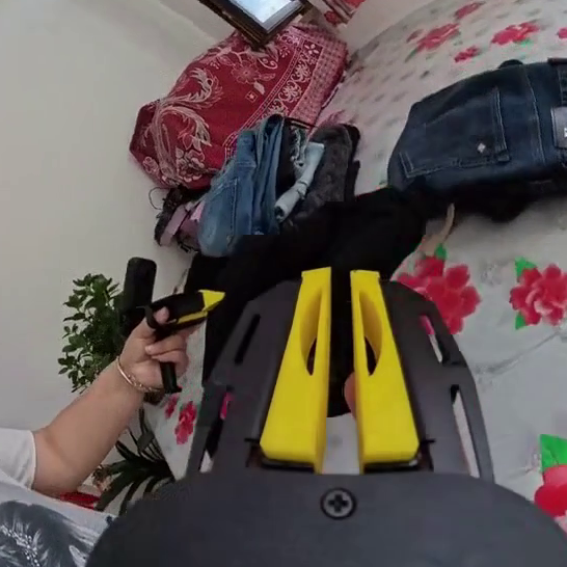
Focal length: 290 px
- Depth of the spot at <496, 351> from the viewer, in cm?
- 27.2 cm
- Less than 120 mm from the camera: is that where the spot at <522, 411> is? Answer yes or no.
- no
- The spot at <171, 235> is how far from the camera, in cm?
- 127.4 cm
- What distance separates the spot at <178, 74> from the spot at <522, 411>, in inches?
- 77.0 in
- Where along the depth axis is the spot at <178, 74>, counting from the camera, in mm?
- 1366 mm
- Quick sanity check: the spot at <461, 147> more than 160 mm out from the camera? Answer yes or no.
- yes
